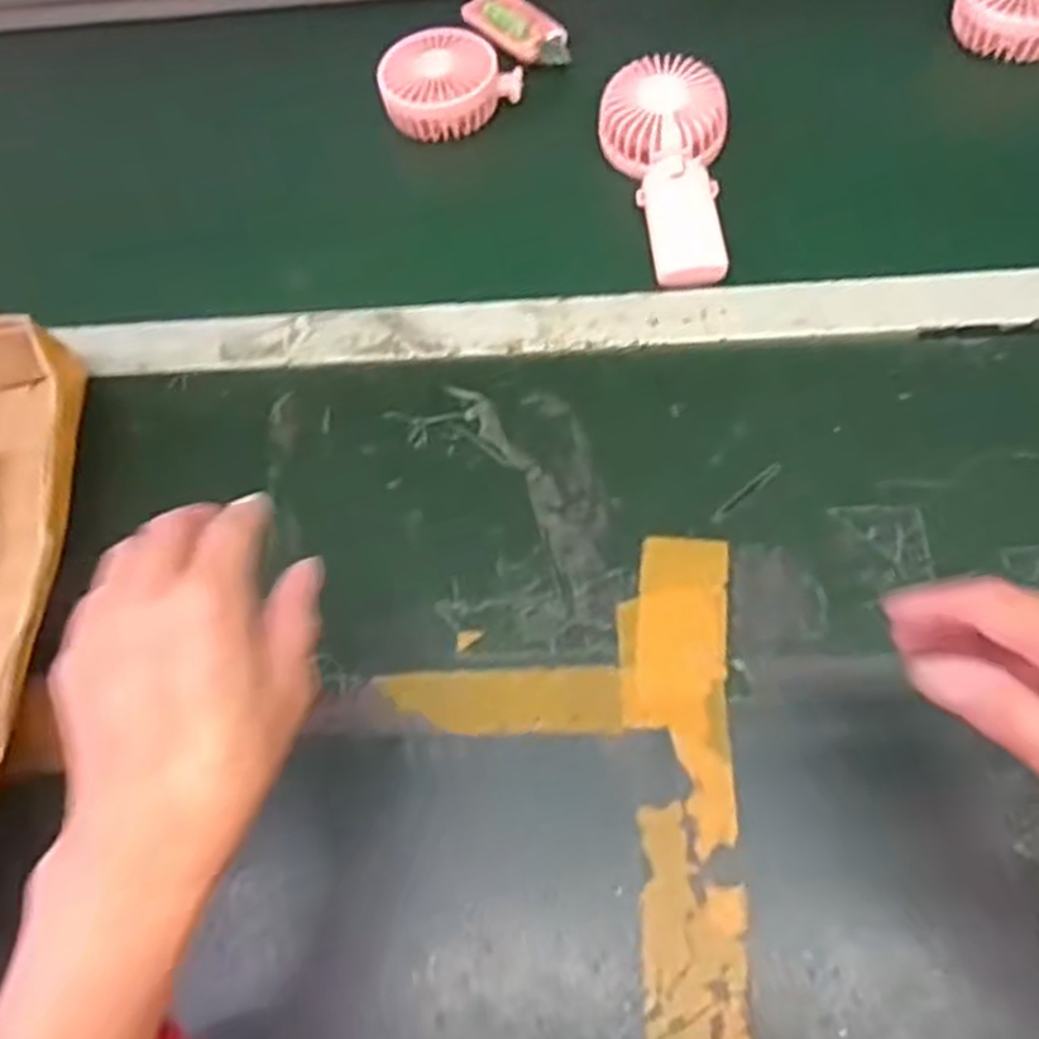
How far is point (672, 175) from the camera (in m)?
0.606
